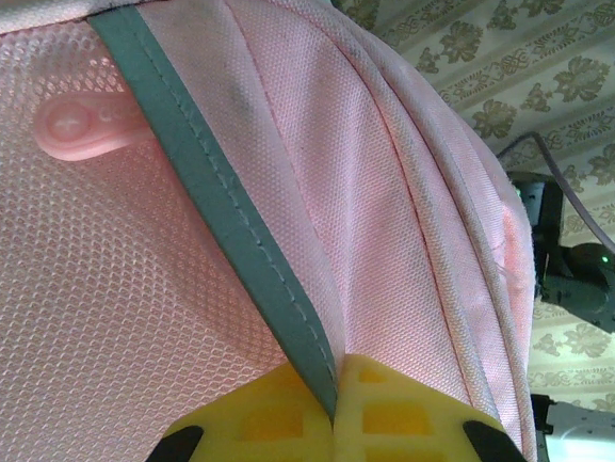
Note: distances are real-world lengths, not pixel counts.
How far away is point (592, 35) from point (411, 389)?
0.71 m

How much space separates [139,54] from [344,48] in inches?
2.27

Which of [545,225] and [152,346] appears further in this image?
[545,225]

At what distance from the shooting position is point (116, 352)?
102mm

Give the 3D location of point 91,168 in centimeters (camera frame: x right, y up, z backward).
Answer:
(-4.9, 1.4, -9.5)

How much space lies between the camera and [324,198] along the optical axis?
114 millimetres

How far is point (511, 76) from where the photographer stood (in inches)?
25.68

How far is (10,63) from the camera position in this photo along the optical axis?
0.09 m

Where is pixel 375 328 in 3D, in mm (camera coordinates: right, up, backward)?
(20, -28, -119)

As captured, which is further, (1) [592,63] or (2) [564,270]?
(1) [592,63]

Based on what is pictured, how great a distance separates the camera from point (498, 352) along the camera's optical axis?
5.51 inches

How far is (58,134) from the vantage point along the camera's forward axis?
92 millimetres

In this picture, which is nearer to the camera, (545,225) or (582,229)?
(545,225)

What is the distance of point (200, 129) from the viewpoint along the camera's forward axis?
82 mm

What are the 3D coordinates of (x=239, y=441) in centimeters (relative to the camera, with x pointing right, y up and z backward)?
(-1.0, -3.1, -6.2)

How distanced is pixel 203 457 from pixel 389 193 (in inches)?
3.34

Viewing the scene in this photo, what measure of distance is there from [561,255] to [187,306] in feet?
1.33

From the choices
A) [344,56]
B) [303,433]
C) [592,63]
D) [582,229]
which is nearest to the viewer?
[303,433]

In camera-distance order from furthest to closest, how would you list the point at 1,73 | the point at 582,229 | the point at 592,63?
the point at 582,229
the point at 592,63
the point at 1,73

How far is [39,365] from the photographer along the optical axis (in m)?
0.10

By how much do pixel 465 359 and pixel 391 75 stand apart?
0.283 feet

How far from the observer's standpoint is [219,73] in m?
0.10

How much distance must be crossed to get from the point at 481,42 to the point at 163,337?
72.6cm
